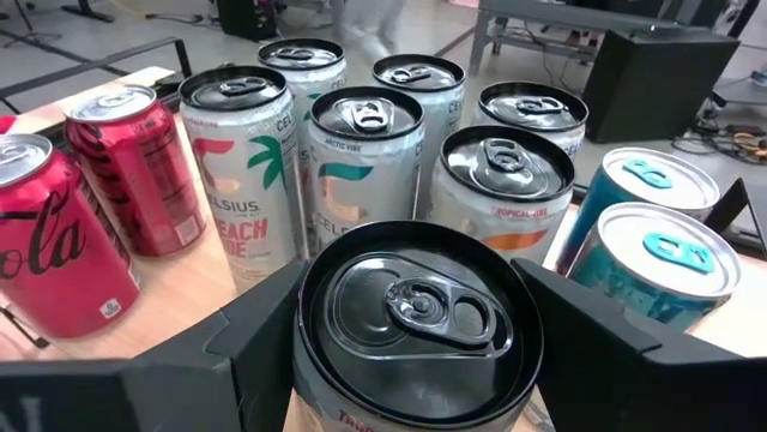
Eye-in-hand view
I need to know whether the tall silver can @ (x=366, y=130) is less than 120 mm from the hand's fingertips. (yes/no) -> yes
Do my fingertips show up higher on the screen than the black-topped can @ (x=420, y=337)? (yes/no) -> yes
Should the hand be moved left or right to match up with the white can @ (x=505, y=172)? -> right
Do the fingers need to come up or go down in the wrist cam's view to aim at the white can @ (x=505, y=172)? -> up
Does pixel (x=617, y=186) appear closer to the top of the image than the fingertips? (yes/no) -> yes
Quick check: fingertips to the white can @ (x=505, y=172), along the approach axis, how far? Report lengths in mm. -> 54
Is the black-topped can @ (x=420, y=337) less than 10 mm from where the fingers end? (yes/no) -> no
